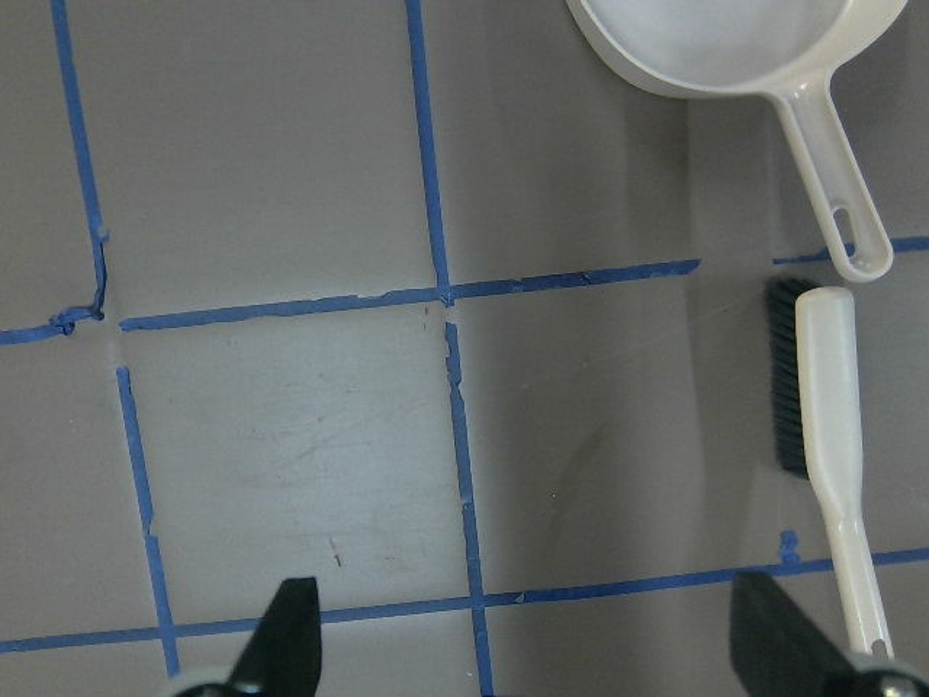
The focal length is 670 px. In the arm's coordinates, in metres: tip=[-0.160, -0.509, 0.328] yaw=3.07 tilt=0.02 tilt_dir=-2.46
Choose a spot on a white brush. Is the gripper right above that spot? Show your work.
White brush: at (831, 421)
Going straight down, the gripper lands at: (481, 385)
Offset right in the picture ≈ 0.231 m
Offset up in the picture ≈ -0.021 m
Picture right, in the arm's axes = (cos(yaw), sin(yaw)) = (cos(3.07), sin(3.07)) = (-0.997, 0.072)
Picture up, in the arm's axes = (-sin(yaw), cos(yaw)) = (-0.072, -0.997)
Move = offset right · picture right + offset up · picture up = 0.231 · (-0.997, 0.072) + (-0.021) · (-0.072, -0.997) = (-0.229, 0.038) m
Goal = tip + move = (-0.160, -0.509) + (-0.229, 0.038) = (-0.389, -0.471) m
Distance to move = √((-0.229)² + 0.038²) = 0.232 m
Lined up (within 0.02 m)? 0.232 ≥ 0.02, so no
